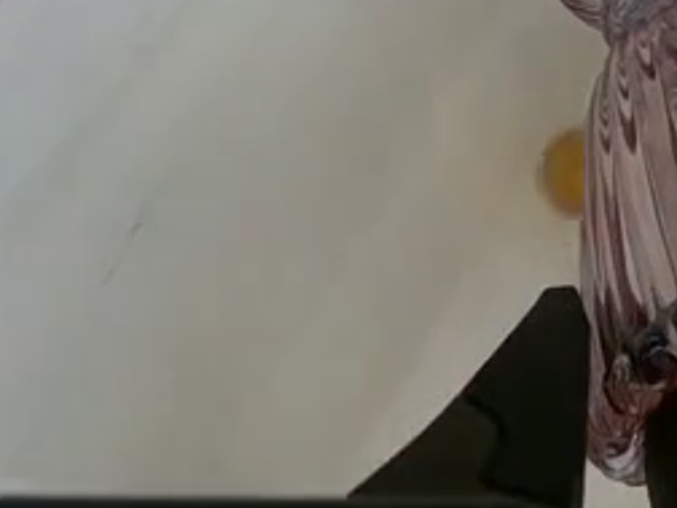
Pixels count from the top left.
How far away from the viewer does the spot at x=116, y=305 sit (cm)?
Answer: Close to 31.6 cm.
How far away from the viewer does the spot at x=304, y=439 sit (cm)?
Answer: Close to 34.1 cm.
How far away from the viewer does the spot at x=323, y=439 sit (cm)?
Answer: Close to 34.4 cm.
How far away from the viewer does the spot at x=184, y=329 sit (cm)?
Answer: Close to 32.4 cm.
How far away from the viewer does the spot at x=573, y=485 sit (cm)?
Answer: Close to 6.3 cm.
